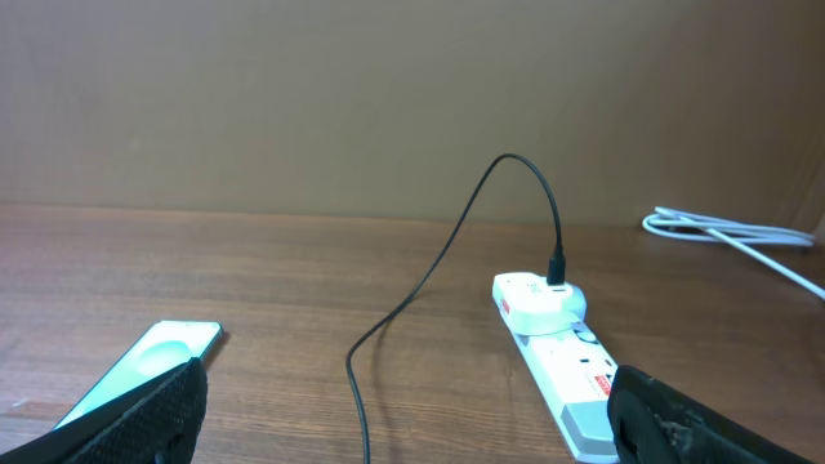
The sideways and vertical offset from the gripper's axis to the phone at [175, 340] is 209 mm left and 172 mm down.
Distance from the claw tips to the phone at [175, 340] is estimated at 350 mm.
